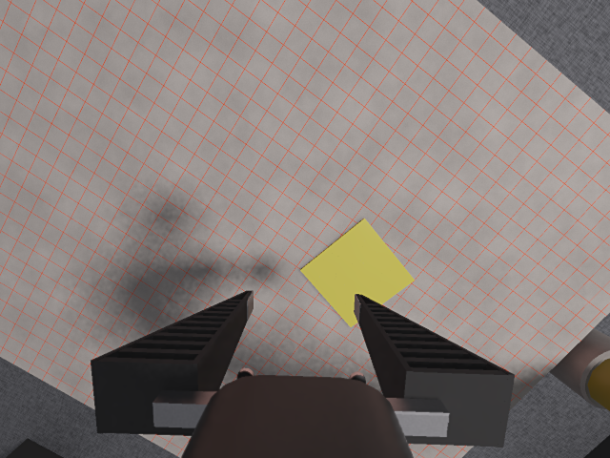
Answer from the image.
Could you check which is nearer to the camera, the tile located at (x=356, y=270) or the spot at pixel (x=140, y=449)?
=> tile located at (x=356, y=270)
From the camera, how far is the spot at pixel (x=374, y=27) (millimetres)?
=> 261
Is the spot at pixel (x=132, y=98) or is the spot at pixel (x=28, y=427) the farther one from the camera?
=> spot at pixel (x=28, y=427)
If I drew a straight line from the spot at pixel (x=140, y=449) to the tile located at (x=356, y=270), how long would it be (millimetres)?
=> 1778
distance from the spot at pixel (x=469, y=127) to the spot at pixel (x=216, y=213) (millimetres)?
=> 313
